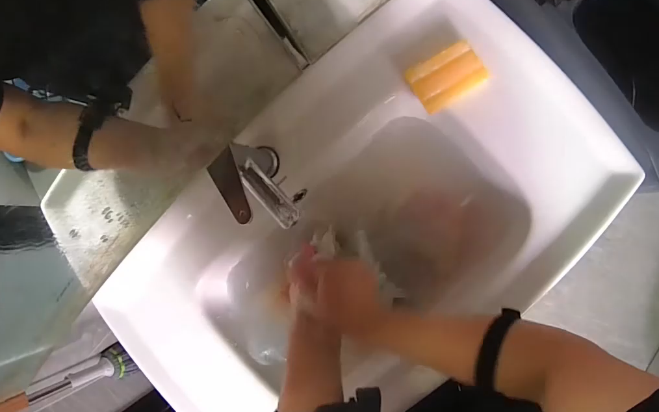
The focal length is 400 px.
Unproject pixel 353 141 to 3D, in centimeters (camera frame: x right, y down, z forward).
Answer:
(3.5, -9.6, 58.6)

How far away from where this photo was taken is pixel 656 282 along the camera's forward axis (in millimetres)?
1151

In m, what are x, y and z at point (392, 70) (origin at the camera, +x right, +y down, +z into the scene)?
(0.091, -0.196, 0.549)

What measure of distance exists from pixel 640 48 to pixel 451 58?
0.629 meters

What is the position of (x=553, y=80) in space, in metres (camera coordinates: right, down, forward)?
(0.317, -0.174, 0.481)

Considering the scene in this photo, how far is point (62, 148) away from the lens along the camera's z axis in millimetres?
433

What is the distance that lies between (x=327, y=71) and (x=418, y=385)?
463mm

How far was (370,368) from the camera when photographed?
597 mm

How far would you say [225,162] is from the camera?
0.409 m

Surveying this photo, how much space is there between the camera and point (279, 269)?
0.641 meters

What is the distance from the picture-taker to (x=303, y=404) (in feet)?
1.369

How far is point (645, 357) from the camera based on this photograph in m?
1.108

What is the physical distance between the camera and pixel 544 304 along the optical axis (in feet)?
4.049

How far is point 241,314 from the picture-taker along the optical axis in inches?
25.05
